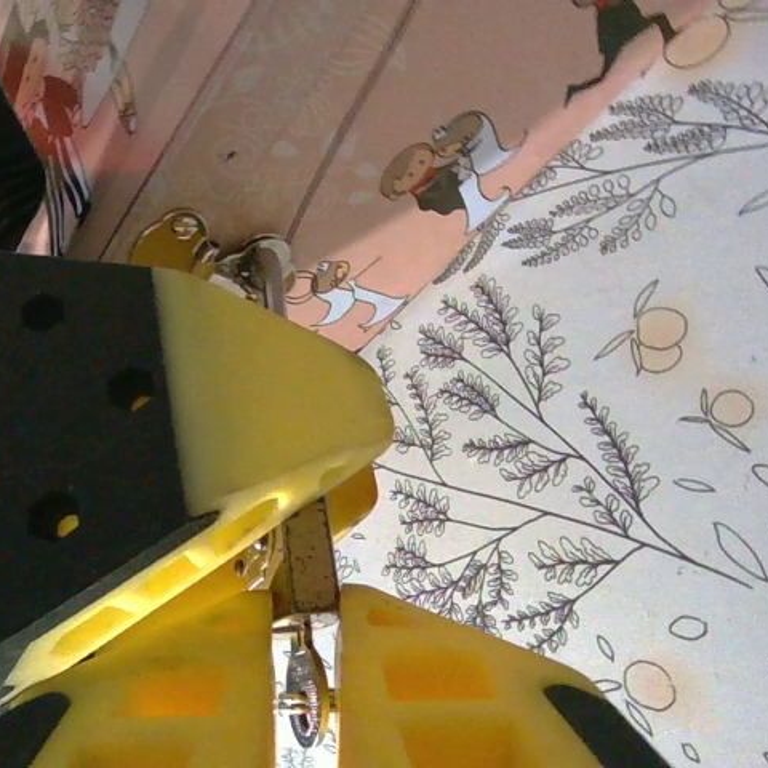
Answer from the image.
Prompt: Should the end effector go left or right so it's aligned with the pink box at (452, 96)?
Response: Right, no doubt.

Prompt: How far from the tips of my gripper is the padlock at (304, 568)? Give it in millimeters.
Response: approx 9 mm

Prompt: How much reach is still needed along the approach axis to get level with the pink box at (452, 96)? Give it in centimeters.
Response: About 7.4 cm along the axis.

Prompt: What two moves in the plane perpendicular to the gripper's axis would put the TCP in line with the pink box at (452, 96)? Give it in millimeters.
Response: Move 32 mm right and 71 mm up.

